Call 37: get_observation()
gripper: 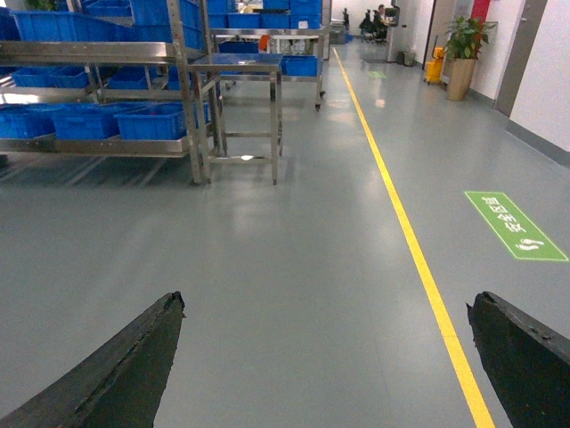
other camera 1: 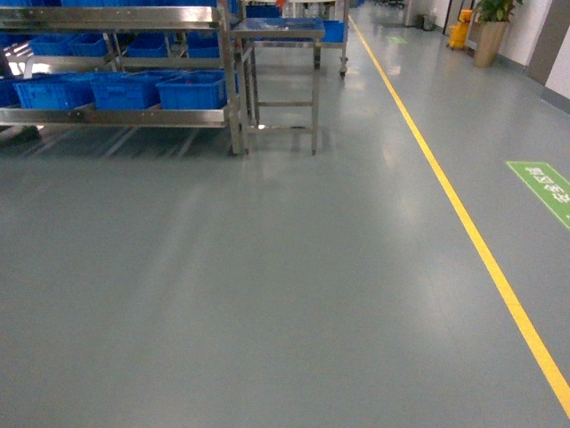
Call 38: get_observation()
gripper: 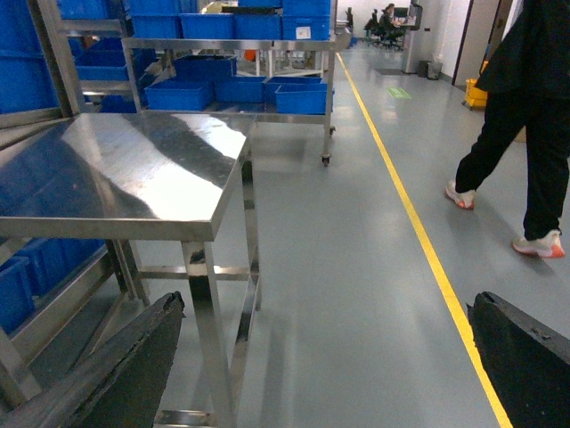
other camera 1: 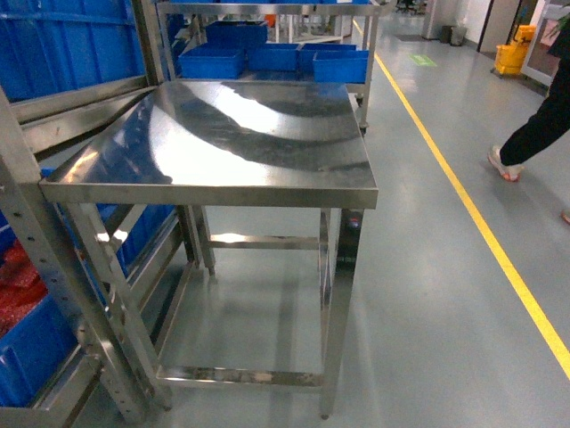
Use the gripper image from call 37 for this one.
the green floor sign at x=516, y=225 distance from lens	6.7 feet
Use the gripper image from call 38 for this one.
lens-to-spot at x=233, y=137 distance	2.9 feet
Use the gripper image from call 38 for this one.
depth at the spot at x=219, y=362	2.4 feet
